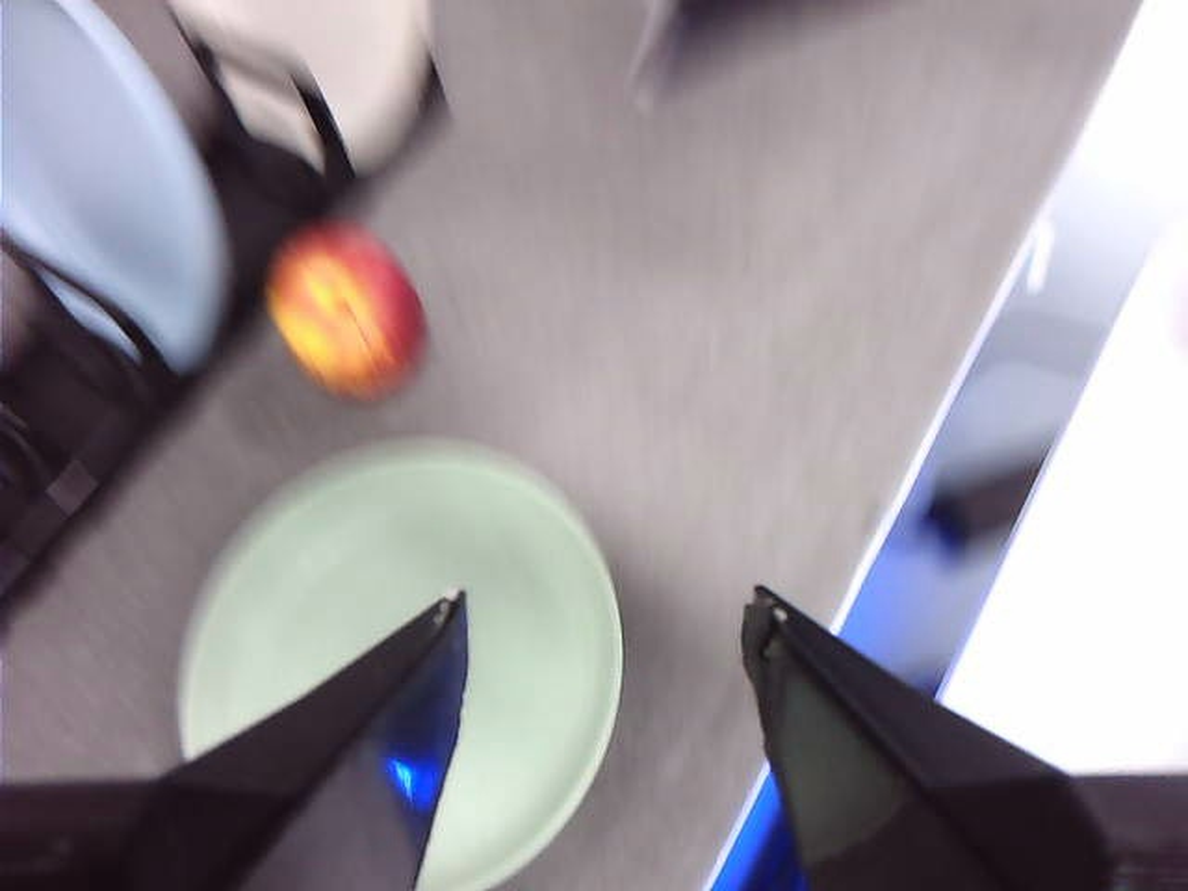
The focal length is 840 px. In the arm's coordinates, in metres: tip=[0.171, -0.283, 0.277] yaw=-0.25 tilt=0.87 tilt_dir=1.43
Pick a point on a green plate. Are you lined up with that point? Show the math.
Green plate: at (390, 528)
Going straight down, the gripper lands at: (687, 806)
Error right in the image ≈ -0.144 m
Error up in the image ≈ 0.132 m
Image right, in the arm's axes = (cos(yaw), sin(yaw)) = (cos(-0.25), sin(-0.25)) = (0.969, -0.247)
Image up, in the arm's axes = (-sin(yaw), cos(yaw)) = (0.247, 0.969)
Move = error right × image right + error up × image up = -0.144 × (0.969, -0.247) + 0.132 × (0.247, 0.969) = (-0.107, 0.163) m
Target = tip + move = (0.171, -0.283) + (-0.107, 0.163) = (0.064, -0.120) m
Distance to move = √((-0.107)² + 0.163²) = 0.195 m
Lined up (within 0.02 m)? 0.195 ≥ 0.02, so no
